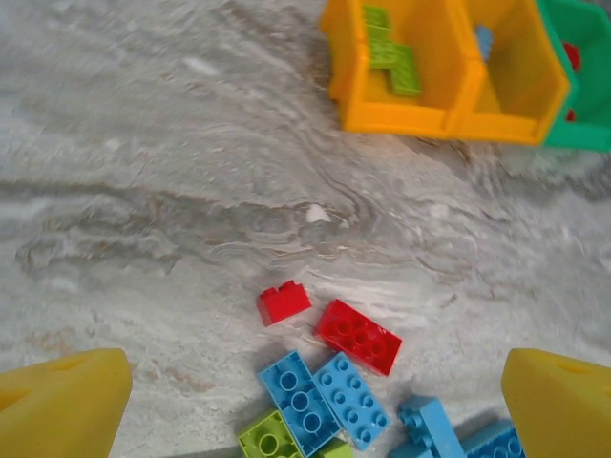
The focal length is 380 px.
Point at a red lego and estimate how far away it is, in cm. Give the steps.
Position in the image: (345, 329)
Edges: (323, 316), (395, 359)
Size in the image = √((395 - 323)² + (359 - 316)²) = 84 px
True size ≈ 6.7 cm
Distance = focal length · true size / size in the image = 380 · 6.7 / 84 = 30.3 cm
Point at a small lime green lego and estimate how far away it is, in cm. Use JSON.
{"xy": [404, 73], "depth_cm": 41.1}
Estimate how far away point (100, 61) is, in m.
0.323
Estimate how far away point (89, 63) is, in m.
0.320
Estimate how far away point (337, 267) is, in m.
0.327
